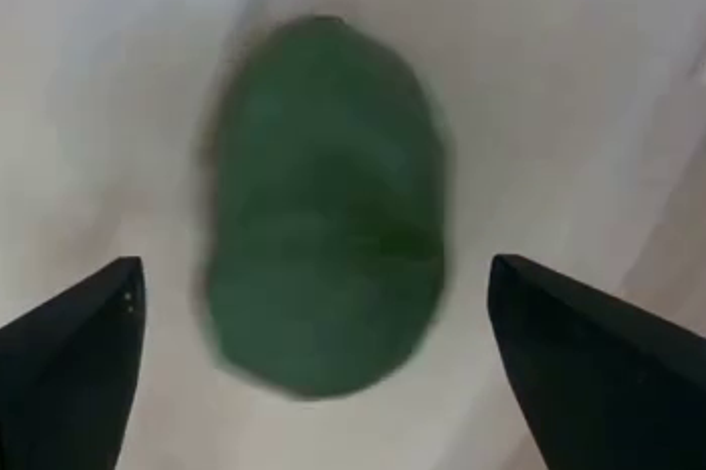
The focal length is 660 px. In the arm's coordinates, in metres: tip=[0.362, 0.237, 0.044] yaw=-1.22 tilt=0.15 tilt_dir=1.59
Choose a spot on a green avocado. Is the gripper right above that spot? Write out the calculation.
Green avocado: pixel (327, 210)
Going straight down, the gripper lands at: (317, 287)
Error right in the image ≈ 0.002 m
Error up in the image ≈ 0.013 m
Image right, in the arm's axes = (cos(yaw), sin(yaw)) = (cos(-1.22), sin(-1.22)) = (0.344, -0.939)
Image up, in the arm's axes = (-sin(yaw), cos(yaw)) = (0.939, 0.344)
Move = error right × image right + error up × image up = 0.002 × (0.344, -0.939) + 0.013 × (0.939, 0.344) = (0.013, 0.003) m
Target = tip + move = (0.362, 0.237) + (0.013, 0.003) = (0.375, 0.240) m
Length of the move = √(0.013² + 0.003²) = 0.013 m
Lined up (within 0.02 m)? 0.013 < 0.02, so yes
